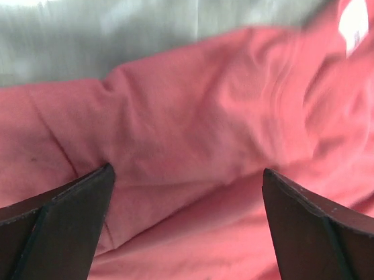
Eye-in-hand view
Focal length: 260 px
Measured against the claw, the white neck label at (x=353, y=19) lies right.
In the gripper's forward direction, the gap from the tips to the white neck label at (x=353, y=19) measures 10.9 cm.
